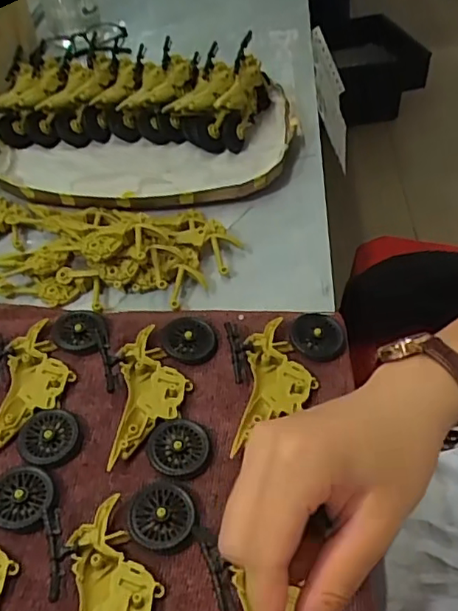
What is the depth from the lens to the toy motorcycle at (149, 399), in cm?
36.4
